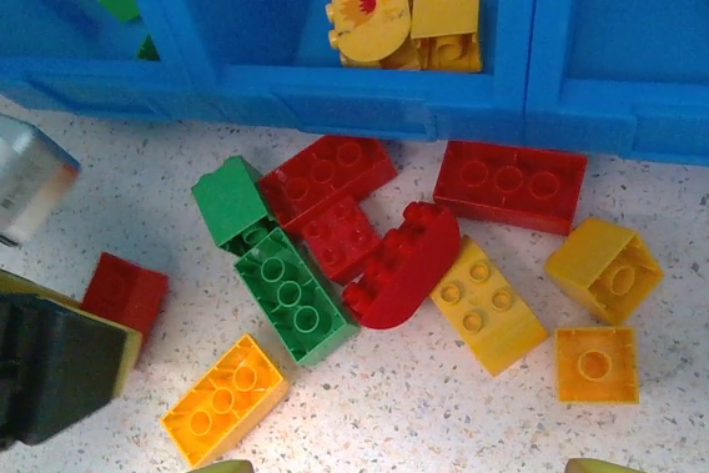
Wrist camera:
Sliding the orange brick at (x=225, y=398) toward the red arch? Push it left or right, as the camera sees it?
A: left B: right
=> B
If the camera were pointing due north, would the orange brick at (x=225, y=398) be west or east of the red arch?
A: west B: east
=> A
